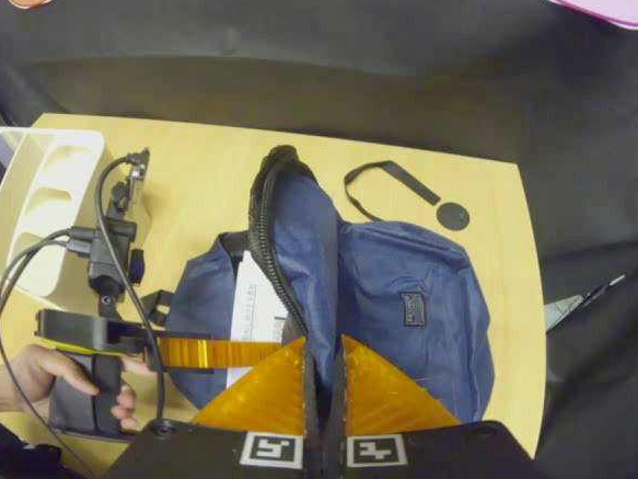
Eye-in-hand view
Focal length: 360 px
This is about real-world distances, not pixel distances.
### Can you estimate how far the point at (97, 122) is from the point at (502, 209)?
Estimated: 35.5 inches.

### Say the depth of the point at (519, 140).
21.4 inches, roughly.

### From the point at (322, 91), how far is the point at (211, 206)?
Around 11.1 inches, point to point.

